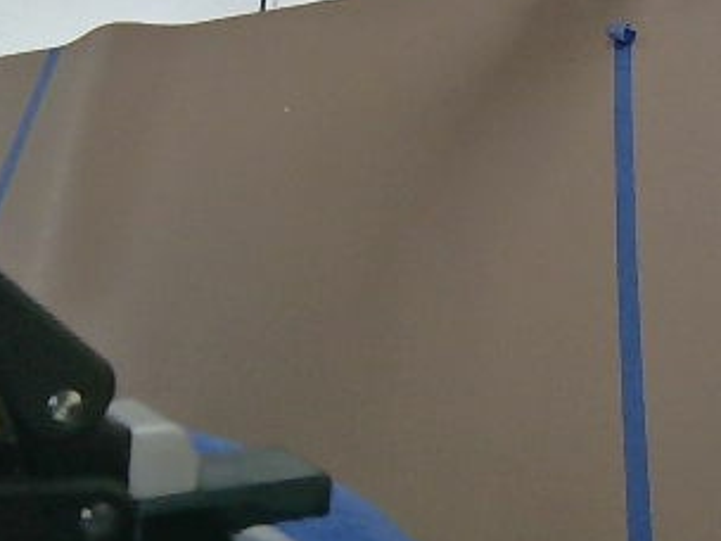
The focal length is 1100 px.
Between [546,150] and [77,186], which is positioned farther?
[77,186]

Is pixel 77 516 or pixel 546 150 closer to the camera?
pixel 77 516

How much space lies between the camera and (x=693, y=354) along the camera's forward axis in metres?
0.49

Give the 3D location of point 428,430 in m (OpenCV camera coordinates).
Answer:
(0.032, 0.075, 0.518)

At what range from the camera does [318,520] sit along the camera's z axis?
207 millimetres

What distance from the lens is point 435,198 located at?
595 millimetres

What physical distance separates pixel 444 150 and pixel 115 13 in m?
0.47

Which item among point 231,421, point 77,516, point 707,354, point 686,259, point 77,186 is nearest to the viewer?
point 77,516

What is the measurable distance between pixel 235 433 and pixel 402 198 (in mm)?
152

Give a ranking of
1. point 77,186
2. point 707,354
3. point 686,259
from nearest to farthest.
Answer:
point 707,354 < point 686,259 < point 77,186

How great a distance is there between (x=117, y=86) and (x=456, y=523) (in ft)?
1.31

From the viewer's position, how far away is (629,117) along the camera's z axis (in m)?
0.58

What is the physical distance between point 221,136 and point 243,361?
167 millimetres

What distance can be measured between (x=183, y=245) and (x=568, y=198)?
8.79 inches

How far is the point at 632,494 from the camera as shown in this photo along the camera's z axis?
18.23 inches

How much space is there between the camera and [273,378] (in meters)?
0.57

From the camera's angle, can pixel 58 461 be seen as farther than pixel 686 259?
No

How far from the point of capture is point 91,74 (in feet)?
2.50

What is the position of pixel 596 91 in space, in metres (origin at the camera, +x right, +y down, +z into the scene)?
(0.130, -0.099, 0.594)

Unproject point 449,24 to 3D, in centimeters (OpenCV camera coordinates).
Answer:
(5.4, -15.1, 66.8)

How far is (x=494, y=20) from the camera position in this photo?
656mm

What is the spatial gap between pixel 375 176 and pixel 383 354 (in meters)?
0.12

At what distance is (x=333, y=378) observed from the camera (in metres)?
0.55
